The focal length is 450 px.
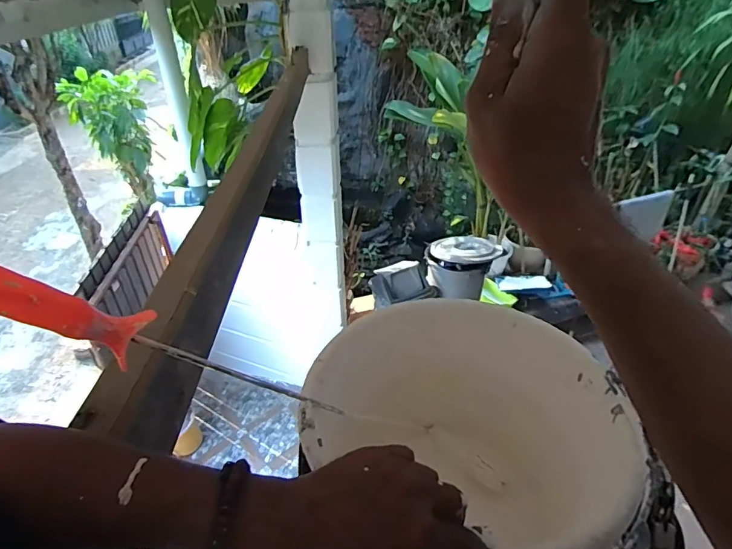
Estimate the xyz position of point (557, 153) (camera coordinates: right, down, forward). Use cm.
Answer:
(10.1, -6.5, 25.4)

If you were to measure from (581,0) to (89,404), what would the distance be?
18.51 inches

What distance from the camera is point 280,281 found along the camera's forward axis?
261.9 centimetres

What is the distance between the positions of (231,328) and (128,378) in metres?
2.298

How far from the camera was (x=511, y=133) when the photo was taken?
25.4 centimetres

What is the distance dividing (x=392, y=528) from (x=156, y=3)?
2520 mm

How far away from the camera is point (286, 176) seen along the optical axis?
7.637 feet

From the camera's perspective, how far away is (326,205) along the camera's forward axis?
2368mm

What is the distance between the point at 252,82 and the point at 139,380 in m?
2.501

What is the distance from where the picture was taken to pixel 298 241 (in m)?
2.510

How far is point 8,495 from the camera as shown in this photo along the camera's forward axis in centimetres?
27.8

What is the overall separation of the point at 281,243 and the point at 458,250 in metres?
1.017

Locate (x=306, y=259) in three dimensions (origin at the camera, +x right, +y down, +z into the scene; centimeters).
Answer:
(-34.6, -8.8, 255.2)

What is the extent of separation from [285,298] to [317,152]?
0.884m

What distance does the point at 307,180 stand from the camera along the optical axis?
2.328 metres

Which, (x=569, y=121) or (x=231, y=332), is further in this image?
(x=231, y=332)

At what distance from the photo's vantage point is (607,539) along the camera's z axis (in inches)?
13.38

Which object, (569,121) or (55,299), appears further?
(55,299)

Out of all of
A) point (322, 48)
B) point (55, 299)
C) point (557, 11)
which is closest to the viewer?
point (557, 11)

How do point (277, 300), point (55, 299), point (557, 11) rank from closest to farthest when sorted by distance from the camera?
point (557, 11)
point (55, 299)
point (277, 300)

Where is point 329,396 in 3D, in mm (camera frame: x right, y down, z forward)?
(-45, 143, 530)

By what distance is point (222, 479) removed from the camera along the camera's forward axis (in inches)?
11.15

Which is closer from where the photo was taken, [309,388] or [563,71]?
[563,71]
